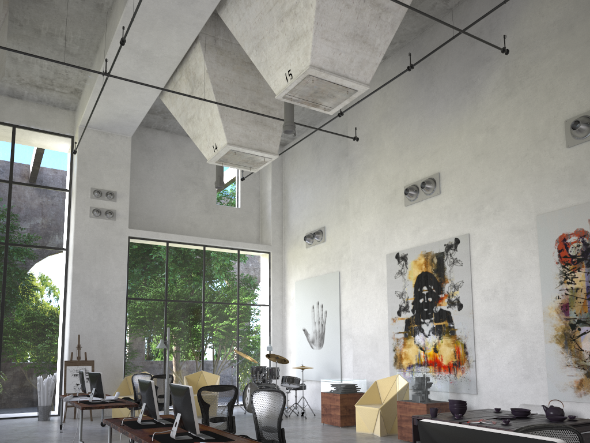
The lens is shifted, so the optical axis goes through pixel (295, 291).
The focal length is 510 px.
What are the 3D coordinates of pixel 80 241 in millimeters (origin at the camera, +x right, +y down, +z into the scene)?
(-5729, -1333, 13509)

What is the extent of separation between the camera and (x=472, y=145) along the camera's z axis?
973 cm

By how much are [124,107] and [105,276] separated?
442 cm

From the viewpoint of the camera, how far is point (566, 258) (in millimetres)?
7981

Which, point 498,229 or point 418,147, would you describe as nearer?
point 498,229

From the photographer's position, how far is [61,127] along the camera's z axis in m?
14.3

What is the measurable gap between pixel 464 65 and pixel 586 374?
20.6 feet

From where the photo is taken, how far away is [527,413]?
6.17m

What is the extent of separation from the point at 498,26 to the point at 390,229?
443 cm

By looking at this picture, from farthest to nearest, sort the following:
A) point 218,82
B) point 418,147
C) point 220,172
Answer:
point 220,172, point 418,147, point 218,82

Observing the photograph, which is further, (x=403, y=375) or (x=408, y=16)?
(x=403, y=375)

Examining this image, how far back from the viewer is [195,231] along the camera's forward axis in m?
16.1

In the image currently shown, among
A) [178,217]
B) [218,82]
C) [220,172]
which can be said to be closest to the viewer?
[218,82]

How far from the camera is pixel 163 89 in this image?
9.39 m

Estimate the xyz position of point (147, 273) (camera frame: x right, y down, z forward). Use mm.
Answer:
(-9507, -1211, 32557)

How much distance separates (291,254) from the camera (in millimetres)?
16314

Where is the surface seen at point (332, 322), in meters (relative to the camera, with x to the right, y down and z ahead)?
(1.03, 0.86, 14.09)

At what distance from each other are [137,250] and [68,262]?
18.5 metres

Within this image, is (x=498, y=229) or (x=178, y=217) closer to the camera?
(x=498, y=229)

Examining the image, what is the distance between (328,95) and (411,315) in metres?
4.86

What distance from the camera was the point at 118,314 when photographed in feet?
45.4

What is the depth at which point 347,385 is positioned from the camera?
88.5ft

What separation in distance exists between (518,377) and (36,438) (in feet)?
29.7
